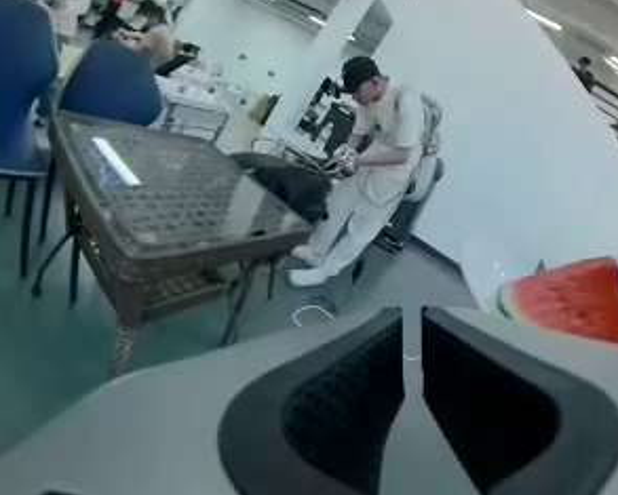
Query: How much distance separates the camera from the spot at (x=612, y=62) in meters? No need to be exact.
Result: It's about 4.1 m away.
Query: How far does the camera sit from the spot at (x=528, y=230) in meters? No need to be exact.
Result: Close to 3.1 m.
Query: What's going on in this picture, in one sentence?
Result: Beyond a gripper's dark jaws and a red watermelon slice, a person in a black cap and light clothes stands looking down at something in their hands, near a dark woven table and blue chairs in an indoor workspace.
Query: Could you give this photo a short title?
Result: Gripper's view of a busy workspace
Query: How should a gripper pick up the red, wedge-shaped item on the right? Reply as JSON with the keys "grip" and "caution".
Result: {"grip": "close the jaws gently on both sides of the wedge", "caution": "avoid squeezing hard, as it could be soft"}
